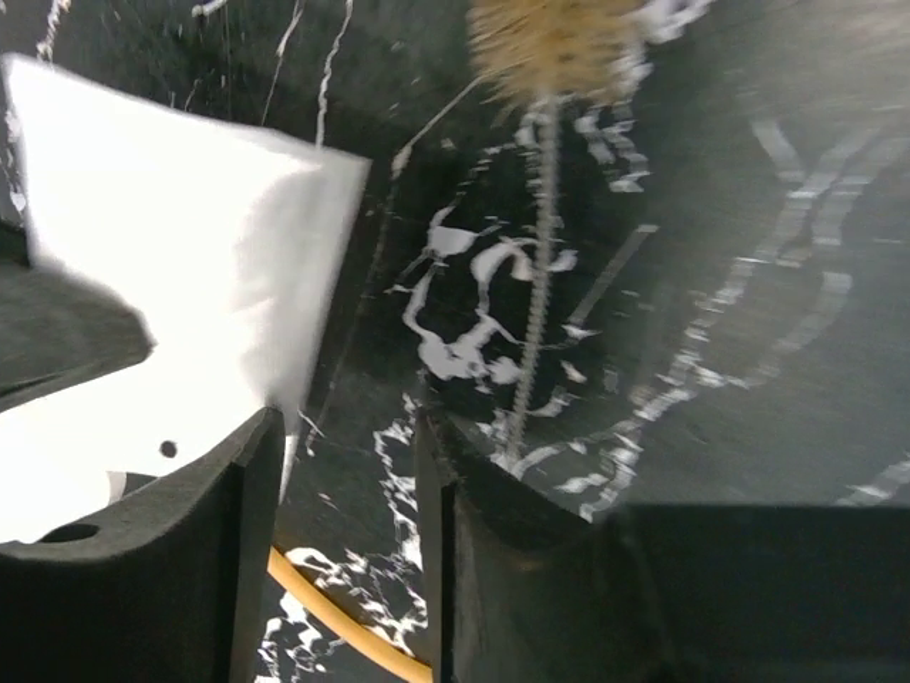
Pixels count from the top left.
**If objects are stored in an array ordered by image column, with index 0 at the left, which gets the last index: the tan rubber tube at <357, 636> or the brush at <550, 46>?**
The brush

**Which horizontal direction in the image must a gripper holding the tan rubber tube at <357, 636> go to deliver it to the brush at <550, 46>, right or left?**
Right

